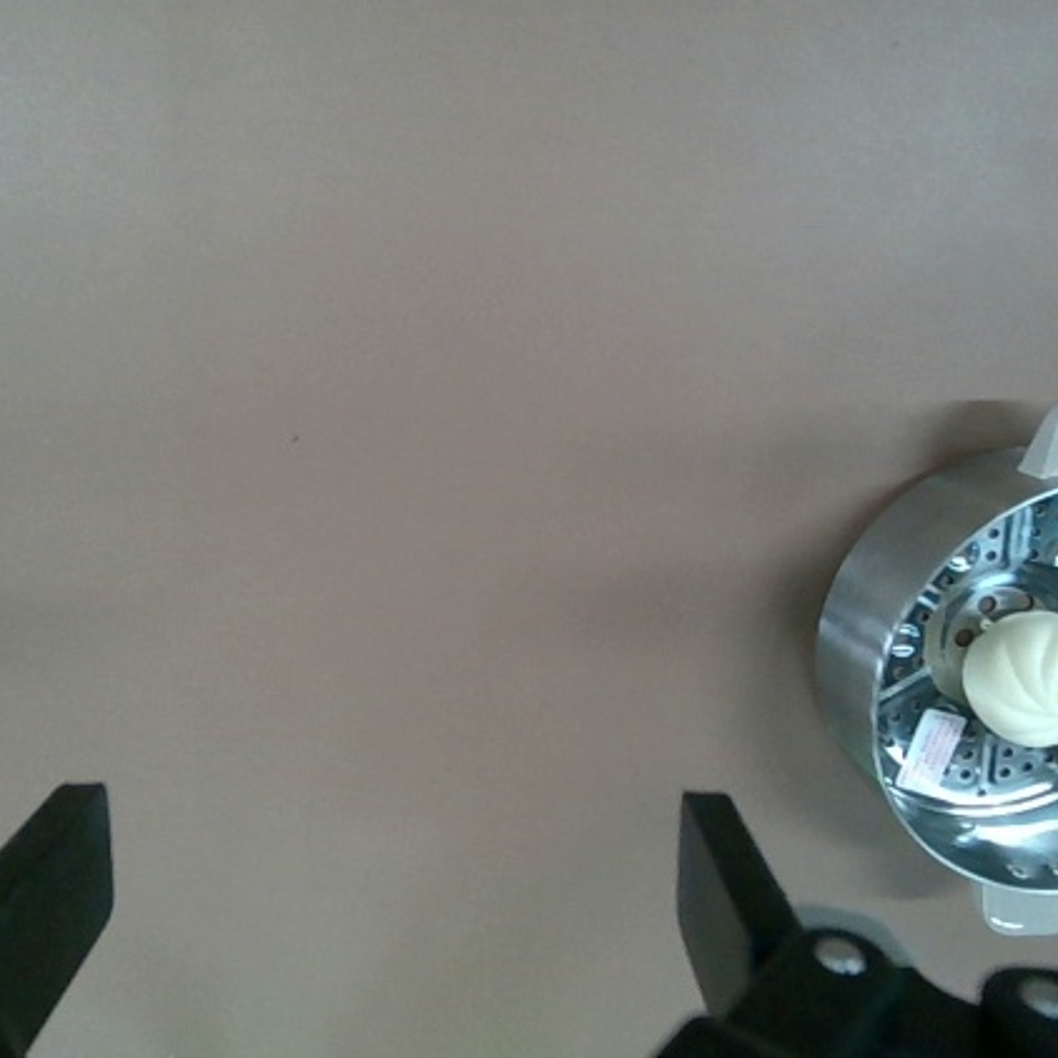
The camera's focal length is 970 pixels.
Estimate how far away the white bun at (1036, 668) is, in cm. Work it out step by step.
Actual size: about 8.0 cm
Edge pixels: (1036, 610), (1036, 748)
Size in pixels = 748 - 610 = 138 px
Distance = focal length * actual size / size in pixels = 970 * 8.0 / 138 = 56.2 cm
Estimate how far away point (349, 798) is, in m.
0.59
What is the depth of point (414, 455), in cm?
54.1
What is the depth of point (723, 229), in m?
0.52
